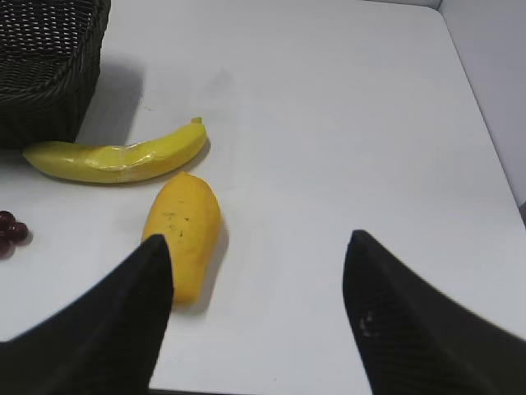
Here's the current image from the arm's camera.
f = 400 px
How far does the hand have to reach forward to get level with the mango at (185, 231)? No need to be exact. -> 7 inches.
My fingers vs the mango at (185, 231): how far apart, left to right? No need to be exact. -> Left 2 inches.
